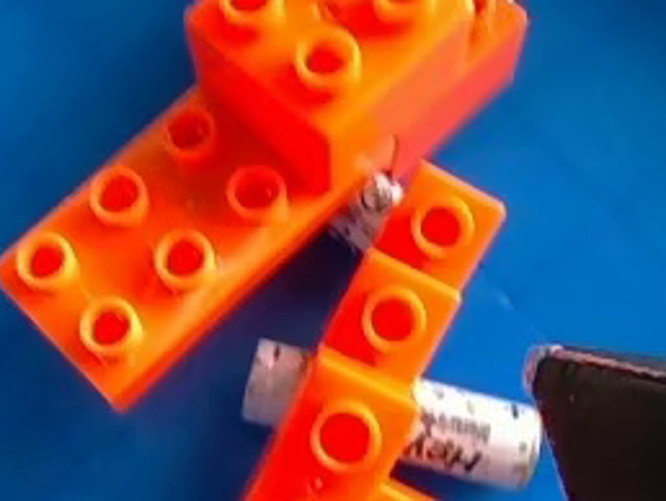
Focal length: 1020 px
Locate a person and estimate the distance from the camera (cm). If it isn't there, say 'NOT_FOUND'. NOT_FOUND
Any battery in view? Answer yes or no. Yes.
